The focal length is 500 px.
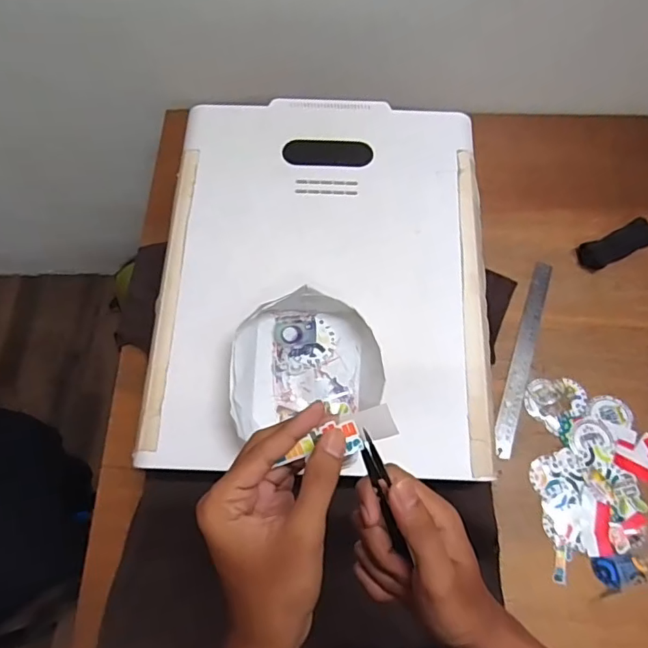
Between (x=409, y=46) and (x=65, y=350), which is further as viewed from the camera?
(x=65, y=350)

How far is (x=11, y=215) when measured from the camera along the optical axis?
1639mm

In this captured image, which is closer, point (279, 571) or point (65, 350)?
point (279, 571)

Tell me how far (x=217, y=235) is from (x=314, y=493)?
1.425 feet

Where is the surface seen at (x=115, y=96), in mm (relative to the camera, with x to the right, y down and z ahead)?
(-634, -692, 1531)

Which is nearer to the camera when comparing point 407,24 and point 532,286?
point 532,286

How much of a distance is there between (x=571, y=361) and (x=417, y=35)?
0.719m

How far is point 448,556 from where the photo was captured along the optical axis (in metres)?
0.317

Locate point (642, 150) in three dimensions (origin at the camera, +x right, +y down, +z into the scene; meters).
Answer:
(0.560, -0.306, 0.887)

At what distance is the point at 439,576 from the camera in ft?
1.008

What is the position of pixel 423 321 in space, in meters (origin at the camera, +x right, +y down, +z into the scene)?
(0.122, -0.003, 0.617)

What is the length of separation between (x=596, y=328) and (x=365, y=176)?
1.413 ft

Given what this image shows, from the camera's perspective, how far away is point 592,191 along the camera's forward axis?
0.863 m

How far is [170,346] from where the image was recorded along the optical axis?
602 millimetres

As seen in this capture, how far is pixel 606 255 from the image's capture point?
2.627 ft

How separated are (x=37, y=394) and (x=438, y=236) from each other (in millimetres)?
1453

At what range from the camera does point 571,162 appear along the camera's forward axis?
2.900 ft

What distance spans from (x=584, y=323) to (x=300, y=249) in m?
0.461

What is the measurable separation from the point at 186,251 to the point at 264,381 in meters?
0.203

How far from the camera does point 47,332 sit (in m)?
1.663

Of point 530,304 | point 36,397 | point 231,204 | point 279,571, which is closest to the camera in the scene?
point 279,571

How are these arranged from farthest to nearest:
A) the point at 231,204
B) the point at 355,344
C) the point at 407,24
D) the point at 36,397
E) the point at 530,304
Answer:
1. the point at 36,397
2. the point at 407,24
3. the point at 530,304
4. the point at 231,204
5. the point at 355,344

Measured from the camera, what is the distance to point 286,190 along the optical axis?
67.5cm
